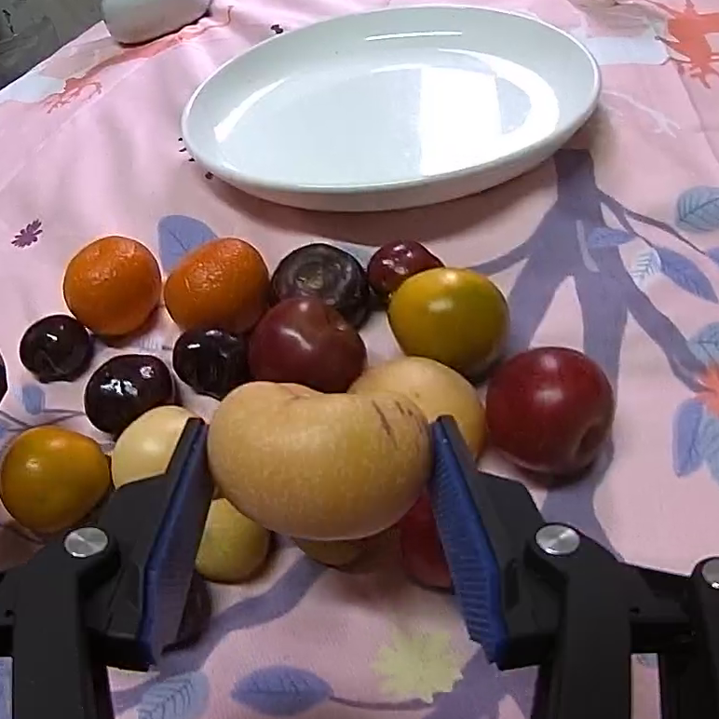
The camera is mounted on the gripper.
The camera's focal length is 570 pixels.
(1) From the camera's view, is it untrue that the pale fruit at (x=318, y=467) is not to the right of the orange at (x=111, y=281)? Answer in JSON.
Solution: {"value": "yes"}
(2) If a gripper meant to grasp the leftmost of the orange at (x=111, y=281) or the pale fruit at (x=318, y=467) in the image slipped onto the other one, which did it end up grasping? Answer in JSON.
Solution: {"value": "the pale fruit"}
